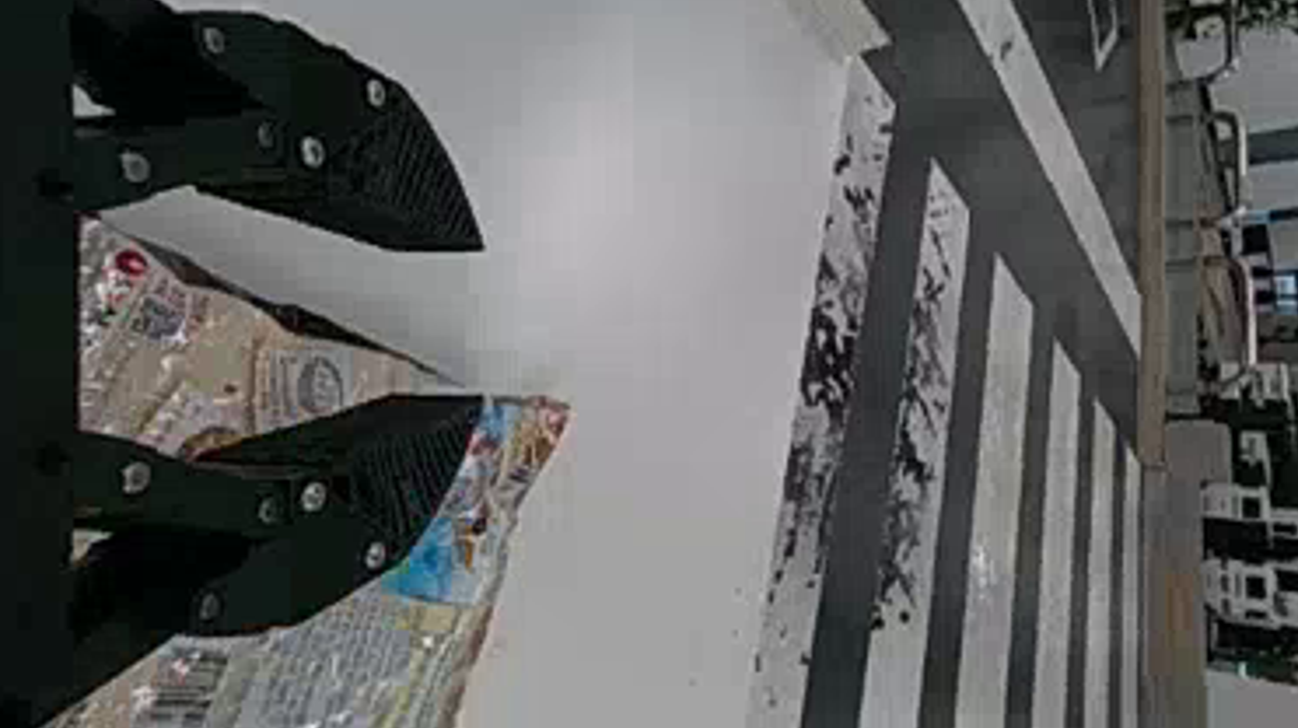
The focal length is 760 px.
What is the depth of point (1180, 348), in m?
6.559
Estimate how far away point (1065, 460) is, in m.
4.000
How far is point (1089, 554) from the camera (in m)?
4.278
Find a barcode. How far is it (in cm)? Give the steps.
Position in the image: (190, 666)
Opposite edges: (151, 685), (207, 706)
Span in pixels = √((207 - 151)² + (706 - 685)²) = 60 px
Real span ≈ 1.6 cm
Depth = focal length × real span / span in pixels = 760 × 1.6 / 60 = 20.3 cm
